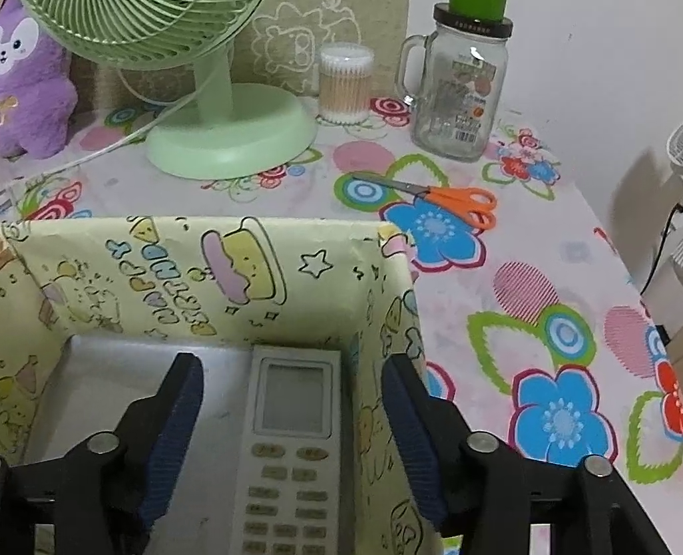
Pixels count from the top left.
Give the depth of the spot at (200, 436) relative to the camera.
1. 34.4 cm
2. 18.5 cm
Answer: 2
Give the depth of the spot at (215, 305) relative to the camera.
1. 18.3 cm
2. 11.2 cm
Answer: 1
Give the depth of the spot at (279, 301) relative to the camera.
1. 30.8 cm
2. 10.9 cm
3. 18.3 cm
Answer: 3
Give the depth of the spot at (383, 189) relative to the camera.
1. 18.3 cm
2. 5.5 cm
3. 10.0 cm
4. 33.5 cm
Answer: 4
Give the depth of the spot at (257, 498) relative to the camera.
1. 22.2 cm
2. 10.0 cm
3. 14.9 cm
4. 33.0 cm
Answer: 3
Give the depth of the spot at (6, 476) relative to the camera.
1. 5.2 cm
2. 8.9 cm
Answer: 1
